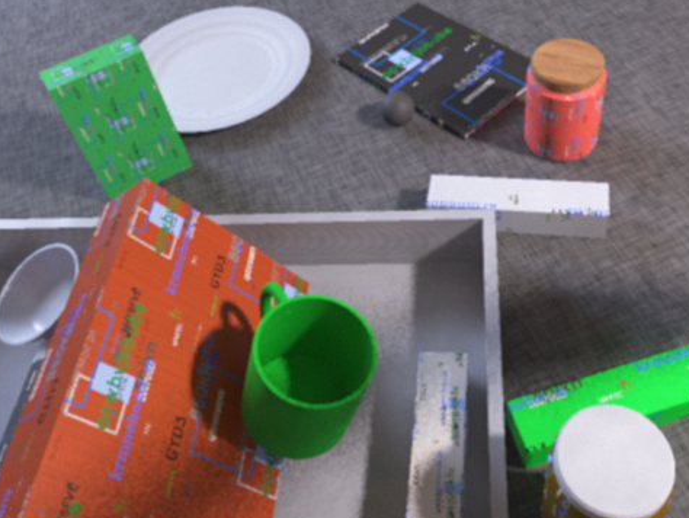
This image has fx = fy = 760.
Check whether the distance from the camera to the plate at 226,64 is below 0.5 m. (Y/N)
N.

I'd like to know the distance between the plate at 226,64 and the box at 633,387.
It comes to 0.680 m.

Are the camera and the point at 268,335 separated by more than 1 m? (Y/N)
N.

